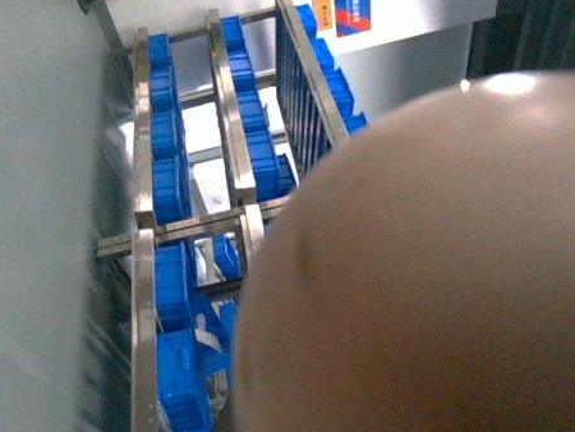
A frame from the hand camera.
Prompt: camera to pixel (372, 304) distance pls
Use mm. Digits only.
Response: 71

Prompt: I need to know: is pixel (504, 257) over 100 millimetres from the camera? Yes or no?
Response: no

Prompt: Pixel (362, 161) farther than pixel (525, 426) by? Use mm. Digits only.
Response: 24

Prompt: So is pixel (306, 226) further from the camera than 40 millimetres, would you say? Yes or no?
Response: yes

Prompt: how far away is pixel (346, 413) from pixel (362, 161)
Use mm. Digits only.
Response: 39

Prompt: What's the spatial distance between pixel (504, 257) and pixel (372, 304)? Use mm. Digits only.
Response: 18

